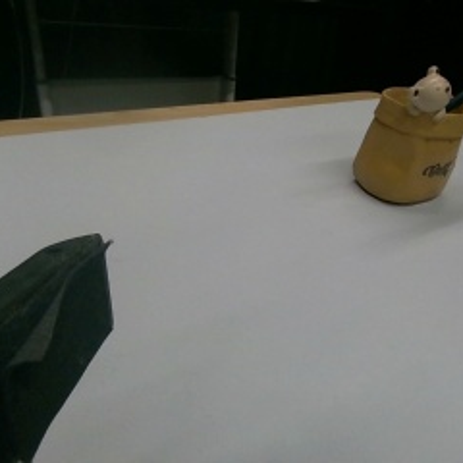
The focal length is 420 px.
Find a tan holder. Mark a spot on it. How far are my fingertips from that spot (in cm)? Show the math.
Where the fingertips would meet: pixel (302, 259), depth: about 11.4 cm
Tan holder: pixel (409, 149), depth: about 32.3 cm
Forward = object depth - fingertip depth = 32.3 - 11.4 = 20.9 cm
Right of the fingertips: about 10.1 cm
Down from the fingertips: about -7.1 cm
Distance = sqrt(forward^2 + right^2 + down^2) = sqrt(20.9^2 + 10.1^2 + (-7.1)^2) = 24.3 cm
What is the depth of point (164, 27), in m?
1.655
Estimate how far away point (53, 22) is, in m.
1.464
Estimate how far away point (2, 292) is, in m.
0.065
